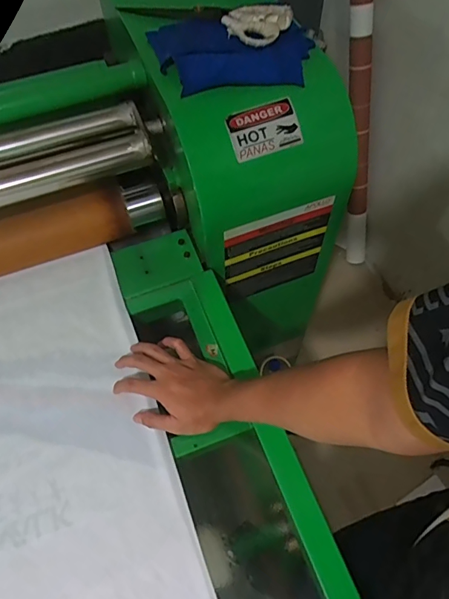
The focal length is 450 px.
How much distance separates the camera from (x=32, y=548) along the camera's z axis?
1.889 ft

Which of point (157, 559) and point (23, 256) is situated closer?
point (157, 559)

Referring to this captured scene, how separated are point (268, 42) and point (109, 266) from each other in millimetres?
435

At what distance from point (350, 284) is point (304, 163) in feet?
3.559

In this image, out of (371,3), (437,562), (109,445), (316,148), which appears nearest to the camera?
(437,562)

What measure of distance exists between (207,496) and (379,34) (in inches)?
48.30

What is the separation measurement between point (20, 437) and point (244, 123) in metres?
0.553

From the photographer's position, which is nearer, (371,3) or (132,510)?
(132,510)

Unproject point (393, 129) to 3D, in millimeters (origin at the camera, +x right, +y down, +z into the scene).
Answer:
(465, -467, 1229)

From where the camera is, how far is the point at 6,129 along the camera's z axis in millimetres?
749

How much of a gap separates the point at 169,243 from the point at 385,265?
1069mm

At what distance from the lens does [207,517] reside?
111.9 cm

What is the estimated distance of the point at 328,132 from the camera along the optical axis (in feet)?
2.313

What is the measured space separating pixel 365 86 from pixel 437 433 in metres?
1.149

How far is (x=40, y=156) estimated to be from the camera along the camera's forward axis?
0.693 meters

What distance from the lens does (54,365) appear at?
2.285 feet

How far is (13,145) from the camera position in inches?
27.71

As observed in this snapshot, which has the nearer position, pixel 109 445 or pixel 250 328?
pixel 109 445

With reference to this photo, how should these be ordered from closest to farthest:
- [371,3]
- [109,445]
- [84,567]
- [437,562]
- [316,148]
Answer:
[437,562]
[84,567]
[109,445]
[316,148]
[371,3]

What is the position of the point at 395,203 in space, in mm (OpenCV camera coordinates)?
(533, -299, 1394)

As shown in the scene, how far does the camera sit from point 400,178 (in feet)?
4.287

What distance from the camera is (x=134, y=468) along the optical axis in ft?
2.042

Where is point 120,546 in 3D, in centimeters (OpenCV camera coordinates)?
(-13.6, 32.1, 58.0)
